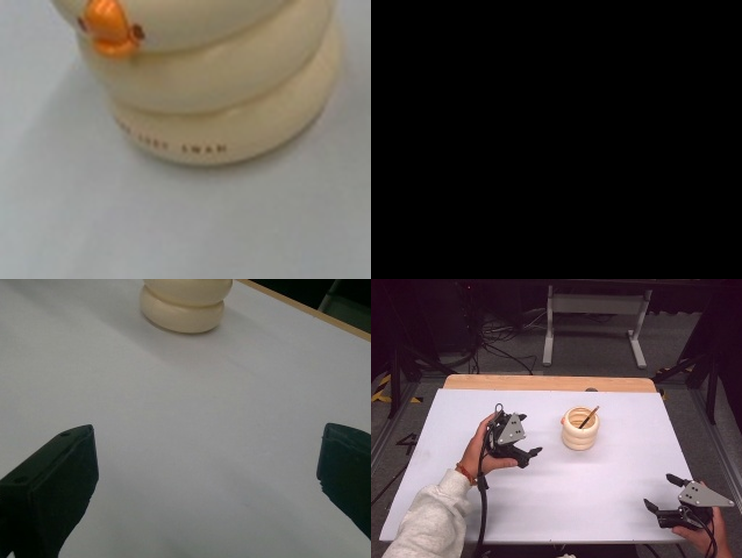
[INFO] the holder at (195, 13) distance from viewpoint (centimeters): 20.3
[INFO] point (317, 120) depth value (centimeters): 27.2
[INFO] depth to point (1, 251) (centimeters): 27.1
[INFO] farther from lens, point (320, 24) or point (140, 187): point (140, 187)
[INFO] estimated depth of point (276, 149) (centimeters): 26.8
